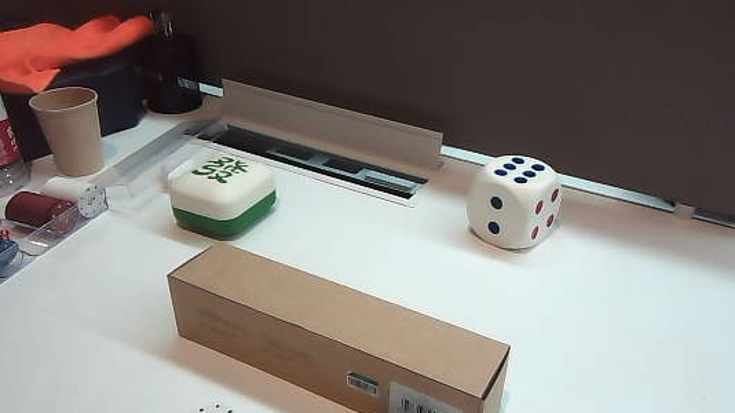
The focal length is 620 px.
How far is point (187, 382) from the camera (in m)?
0.53
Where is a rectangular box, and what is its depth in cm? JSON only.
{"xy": [386, 359], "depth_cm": 46.5}
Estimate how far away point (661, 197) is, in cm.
78.0
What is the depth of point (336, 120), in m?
0.88
